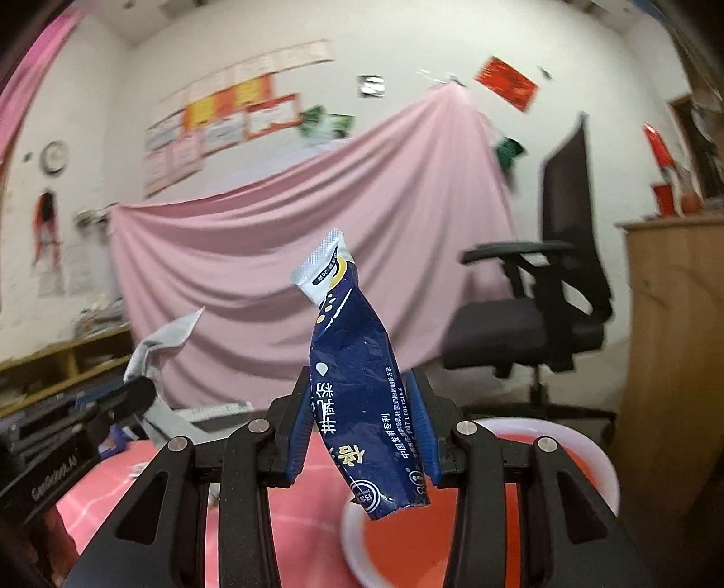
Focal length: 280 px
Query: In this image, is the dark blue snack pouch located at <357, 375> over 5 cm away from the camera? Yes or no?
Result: Yes
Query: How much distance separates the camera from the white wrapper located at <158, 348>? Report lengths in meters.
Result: 0.140 m
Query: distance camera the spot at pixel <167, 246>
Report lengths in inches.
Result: 40.9 in
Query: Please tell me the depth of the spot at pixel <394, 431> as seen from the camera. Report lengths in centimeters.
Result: 9.2 cm
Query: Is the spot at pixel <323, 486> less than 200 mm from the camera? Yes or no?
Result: No
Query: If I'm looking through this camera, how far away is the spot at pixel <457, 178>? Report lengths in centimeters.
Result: 101.0 cm
